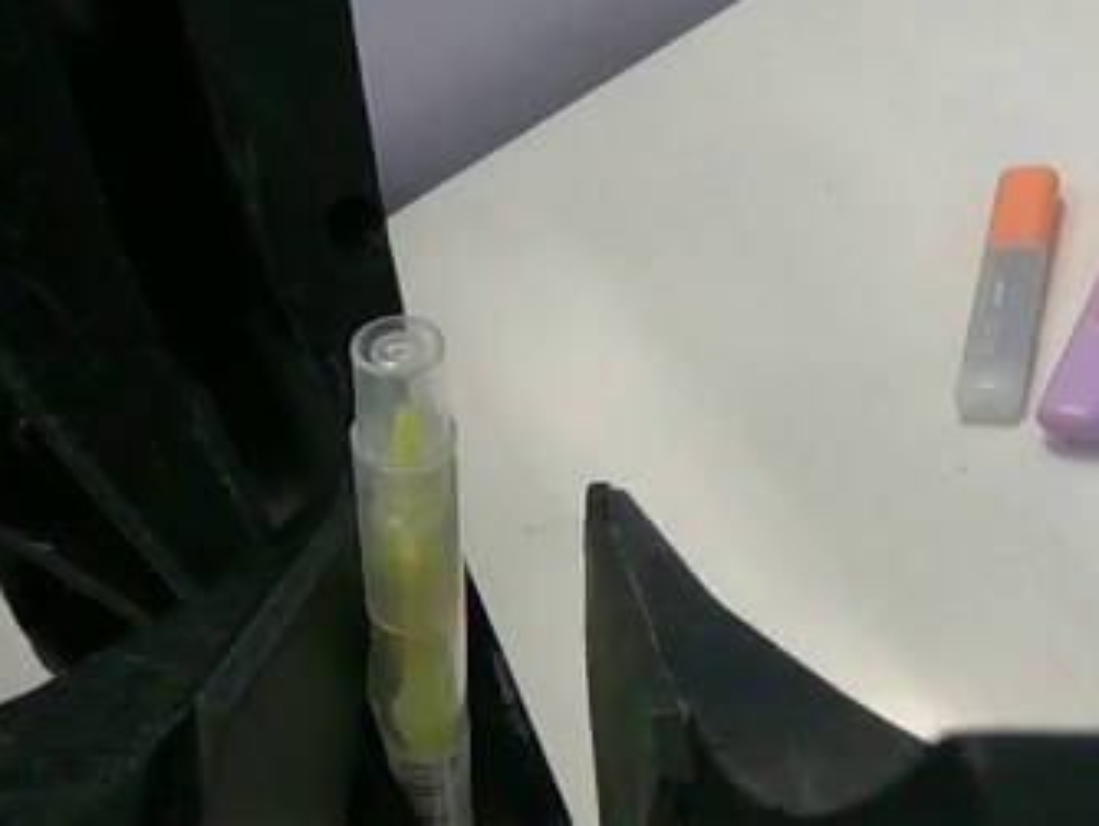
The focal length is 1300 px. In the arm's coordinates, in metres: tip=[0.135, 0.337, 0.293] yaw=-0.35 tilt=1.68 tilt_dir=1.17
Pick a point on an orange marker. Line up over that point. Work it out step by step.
Orange marker: pixel (1008, 291)
Where the gripper would land: below the picture
Offset right in the picture ≈ 0.084 m
Offset up in the picture ≈ 0.275 m
Picture right, in the arm's axes = (cos(yaw), sin(yaw)) = (cos(-0.35), sin(-0.35)) = (0.939, -0.343)
Picture up, in the arm's axes = (-sin(yaw), cos(yaw)) = (0.343, 0.939)
Move = offset right * picture right + offset up * picture up = 0.084 * (0.939, -0.343) + 0.275 * (0.343, 0.939) = (0.173, 0.229) m
Goal = tip + move = (0.135, 0.337) + (0.173, 0.229) = (0.308, 0.566) m
Distance to move = sqrt(0.173^2 + 0.229^2) = 0.287 m
Lined up before moving (within 0.02 m)? 0.287 >= 0.02, so no
